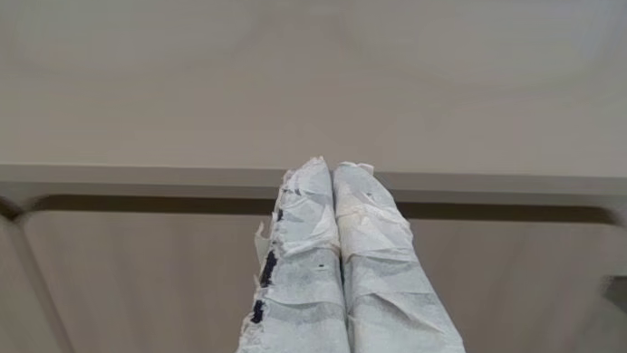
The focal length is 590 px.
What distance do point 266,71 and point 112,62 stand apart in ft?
0.387

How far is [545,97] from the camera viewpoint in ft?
1.424

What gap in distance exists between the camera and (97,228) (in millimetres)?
384

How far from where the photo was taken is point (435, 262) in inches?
16.02

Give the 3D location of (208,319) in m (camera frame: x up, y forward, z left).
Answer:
(-0.111, 0.445, 0.081)

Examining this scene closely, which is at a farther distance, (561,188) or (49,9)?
(49,9)

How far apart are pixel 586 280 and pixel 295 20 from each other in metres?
0.305

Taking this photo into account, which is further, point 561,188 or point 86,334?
point 86,334

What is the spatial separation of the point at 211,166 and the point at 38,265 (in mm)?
158

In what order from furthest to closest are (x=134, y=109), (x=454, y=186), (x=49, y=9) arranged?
1. (x=49, y=9)
2. (x=134, y=109)
3. (x=454, y=186)

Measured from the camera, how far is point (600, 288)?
0.426 metres

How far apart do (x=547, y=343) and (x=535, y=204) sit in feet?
0.473

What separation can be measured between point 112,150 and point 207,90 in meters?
0.087

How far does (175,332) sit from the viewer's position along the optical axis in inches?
17.90

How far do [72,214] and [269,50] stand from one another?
19.7 centimetres

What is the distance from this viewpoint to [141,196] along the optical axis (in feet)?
1.253

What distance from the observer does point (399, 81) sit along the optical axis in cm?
44.3

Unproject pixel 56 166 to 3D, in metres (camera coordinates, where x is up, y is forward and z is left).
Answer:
(0.006, 0.358, 0.159)

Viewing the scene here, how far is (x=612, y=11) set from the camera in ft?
1.796

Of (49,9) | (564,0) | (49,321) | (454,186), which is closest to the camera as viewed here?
(454,186)

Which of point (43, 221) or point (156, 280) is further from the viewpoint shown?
point (156, 280)

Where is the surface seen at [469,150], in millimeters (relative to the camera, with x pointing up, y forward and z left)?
(16, 381, -99)

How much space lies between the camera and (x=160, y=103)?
1.339 ft
